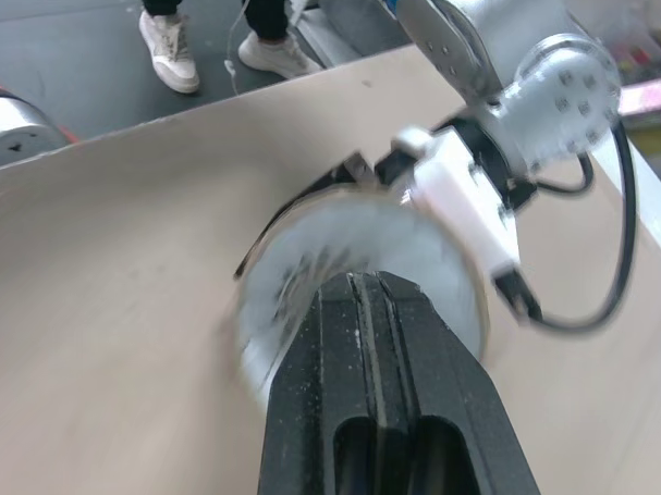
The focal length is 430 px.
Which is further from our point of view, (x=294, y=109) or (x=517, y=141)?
(x=294, y=109)

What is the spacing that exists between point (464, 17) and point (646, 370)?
0.367 m

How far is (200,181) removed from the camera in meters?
0.247

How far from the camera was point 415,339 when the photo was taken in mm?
66

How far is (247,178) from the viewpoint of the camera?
0.261 m

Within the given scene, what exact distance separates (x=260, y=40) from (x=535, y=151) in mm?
1291

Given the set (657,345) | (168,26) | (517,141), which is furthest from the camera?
(168,26)

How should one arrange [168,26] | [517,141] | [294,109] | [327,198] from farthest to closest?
[168,26] → [294,109] → [517,141] → [327,198]

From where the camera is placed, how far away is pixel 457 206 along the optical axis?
13.2cm

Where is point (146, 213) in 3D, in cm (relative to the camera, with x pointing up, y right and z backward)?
(1.8, -9.9, -22.6)

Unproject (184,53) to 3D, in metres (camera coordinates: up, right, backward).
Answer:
(0.553, -0.417, -1.194)

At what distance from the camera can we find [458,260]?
0.407 ft

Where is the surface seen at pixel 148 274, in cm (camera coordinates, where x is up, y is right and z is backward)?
(-1.4, -9.3, -21.6)

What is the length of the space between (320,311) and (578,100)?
0.164 meters

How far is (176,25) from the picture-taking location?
114.1 centimetres

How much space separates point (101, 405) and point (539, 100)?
231mm

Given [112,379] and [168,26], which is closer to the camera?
[112,379]

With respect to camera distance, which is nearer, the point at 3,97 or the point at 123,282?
the point at 123,282

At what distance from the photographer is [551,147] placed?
0.591 feet

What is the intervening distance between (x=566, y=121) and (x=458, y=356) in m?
0.154

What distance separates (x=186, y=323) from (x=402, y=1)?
0.188 m

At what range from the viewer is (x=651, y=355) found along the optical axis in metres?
0.388

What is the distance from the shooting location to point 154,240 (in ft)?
0.732
